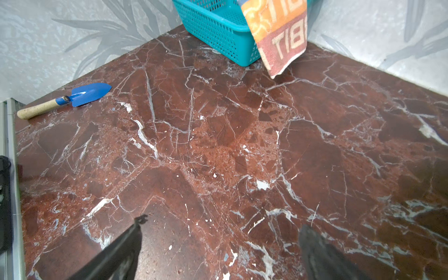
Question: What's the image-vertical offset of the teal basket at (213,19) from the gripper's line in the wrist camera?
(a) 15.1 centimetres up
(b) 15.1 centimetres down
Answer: a

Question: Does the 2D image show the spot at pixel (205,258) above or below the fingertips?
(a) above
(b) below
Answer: b

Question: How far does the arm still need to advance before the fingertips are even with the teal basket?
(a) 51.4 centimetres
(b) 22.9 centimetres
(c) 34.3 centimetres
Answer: c

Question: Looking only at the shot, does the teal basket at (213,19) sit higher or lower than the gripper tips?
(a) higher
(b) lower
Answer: a

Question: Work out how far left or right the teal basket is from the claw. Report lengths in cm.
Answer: 0.5 centimetres to the left

